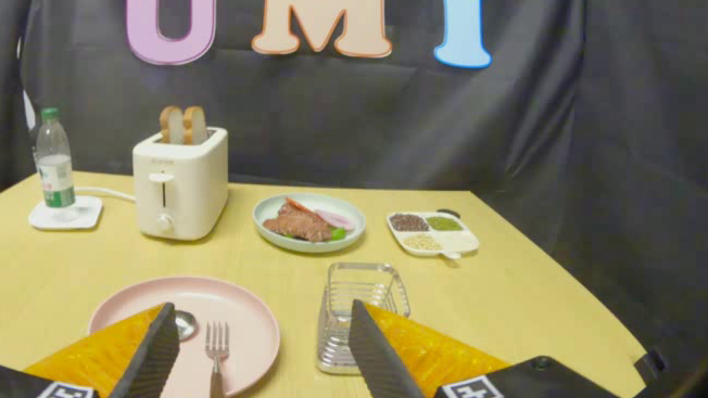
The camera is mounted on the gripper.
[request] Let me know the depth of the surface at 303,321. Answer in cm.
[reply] approx. 40.9 cm
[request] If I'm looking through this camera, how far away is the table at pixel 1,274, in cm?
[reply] approx. 30.8 cm
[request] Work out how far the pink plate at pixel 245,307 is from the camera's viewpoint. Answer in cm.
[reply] approx. 38.8 cm
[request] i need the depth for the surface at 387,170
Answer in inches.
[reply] approx. 36.9 in
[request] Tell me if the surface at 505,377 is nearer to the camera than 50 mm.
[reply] nope
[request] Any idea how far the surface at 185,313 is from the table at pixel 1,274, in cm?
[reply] approx. 30.5 cm
